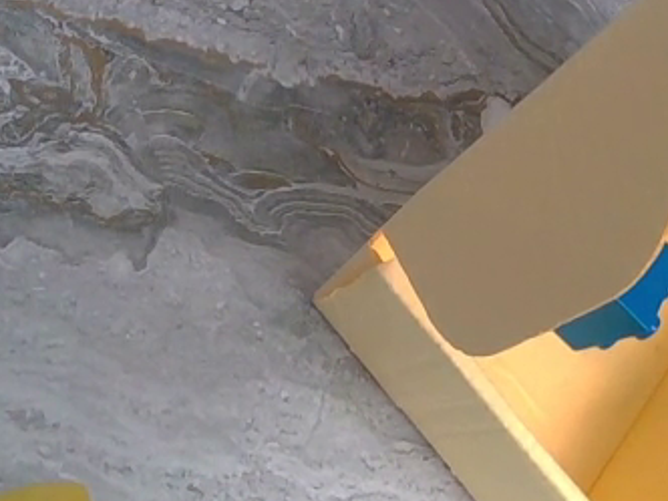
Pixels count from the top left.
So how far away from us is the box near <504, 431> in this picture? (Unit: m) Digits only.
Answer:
0.183
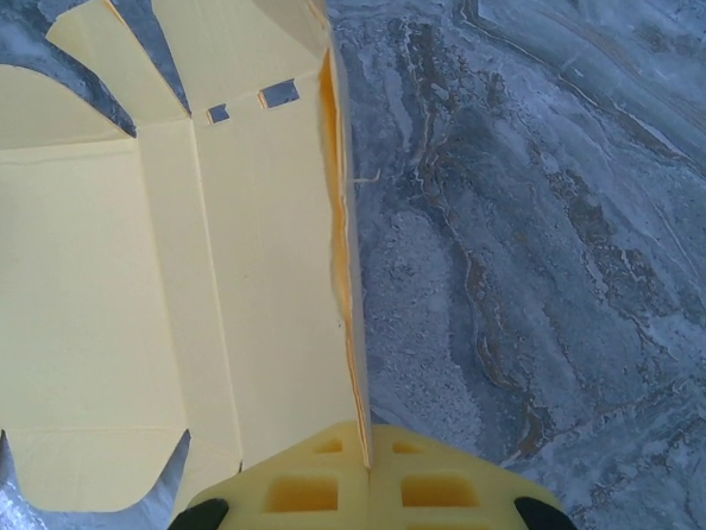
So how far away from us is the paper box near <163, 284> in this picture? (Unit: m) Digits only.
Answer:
0.206
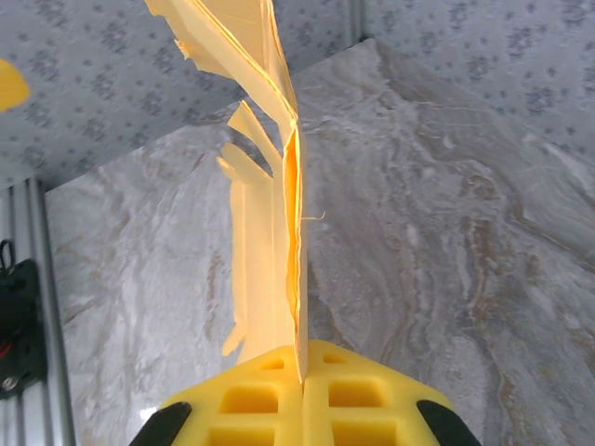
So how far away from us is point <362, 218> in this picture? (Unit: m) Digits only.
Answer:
0.495
